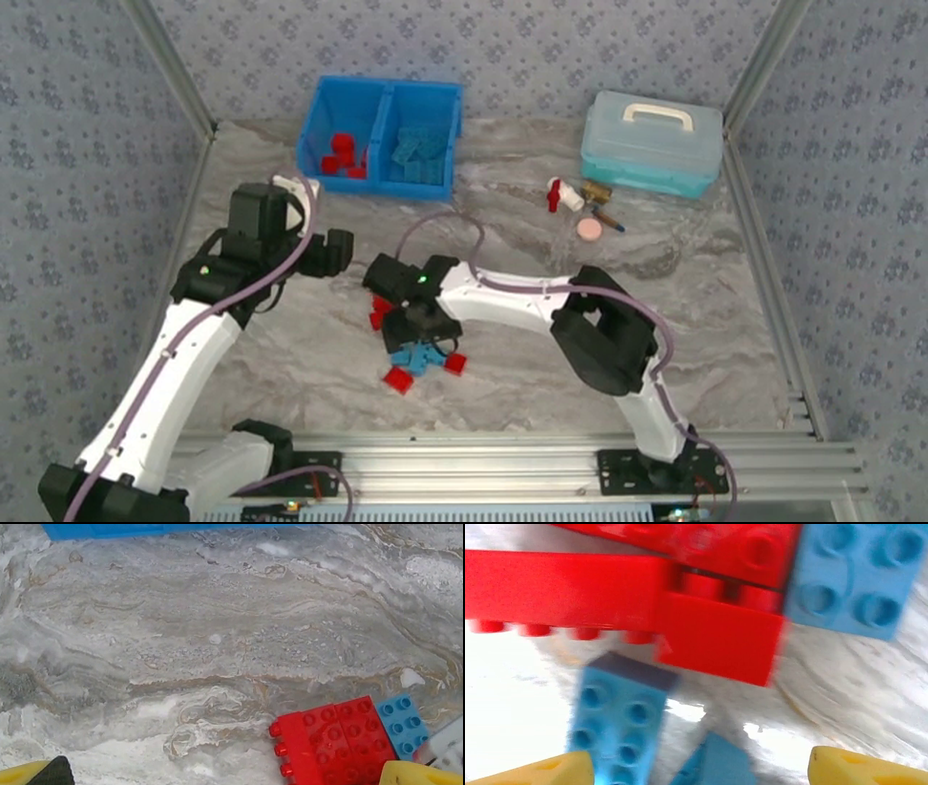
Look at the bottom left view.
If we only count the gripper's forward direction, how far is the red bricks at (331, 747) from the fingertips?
about 16.1cm
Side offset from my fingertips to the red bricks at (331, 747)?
right: 8.6cm
